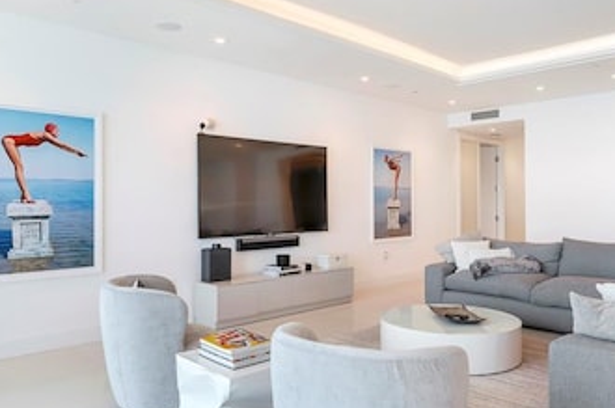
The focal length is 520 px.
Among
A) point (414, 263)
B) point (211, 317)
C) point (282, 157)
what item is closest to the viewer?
point (211, 317)

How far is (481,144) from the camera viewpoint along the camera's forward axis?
10167mm

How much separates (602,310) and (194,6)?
3.34 meters

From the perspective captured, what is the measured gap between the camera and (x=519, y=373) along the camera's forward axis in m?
3.68

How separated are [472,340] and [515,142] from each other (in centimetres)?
782

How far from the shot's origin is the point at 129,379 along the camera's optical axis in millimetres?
2943

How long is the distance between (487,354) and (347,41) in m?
2.97

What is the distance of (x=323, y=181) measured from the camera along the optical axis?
6.49 m

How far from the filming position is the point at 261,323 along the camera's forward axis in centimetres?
533

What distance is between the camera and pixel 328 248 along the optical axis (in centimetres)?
667

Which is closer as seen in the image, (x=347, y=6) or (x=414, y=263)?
(x=347, y=6)

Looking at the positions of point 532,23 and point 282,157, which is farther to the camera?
point 282,157

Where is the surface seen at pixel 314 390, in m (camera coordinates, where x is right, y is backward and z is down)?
(0.02, -1.71, 0.61)

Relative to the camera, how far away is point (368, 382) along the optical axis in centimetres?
162

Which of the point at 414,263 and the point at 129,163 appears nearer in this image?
the point at 129,163

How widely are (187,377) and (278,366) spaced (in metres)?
0.94

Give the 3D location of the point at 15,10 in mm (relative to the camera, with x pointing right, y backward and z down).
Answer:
(-2258, -4077, -1503)

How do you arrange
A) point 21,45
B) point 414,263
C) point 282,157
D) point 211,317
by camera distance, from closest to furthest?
point 21,45, point 211,317, point 282,157, point 414,263

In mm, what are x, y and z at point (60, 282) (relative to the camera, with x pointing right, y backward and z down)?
(-2086, -4457, 662)

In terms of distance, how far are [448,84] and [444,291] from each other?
2635mm

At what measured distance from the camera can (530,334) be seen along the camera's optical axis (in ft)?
15.5

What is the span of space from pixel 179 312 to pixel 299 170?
11.3 ft

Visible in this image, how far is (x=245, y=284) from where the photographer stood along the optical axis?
17.2ft
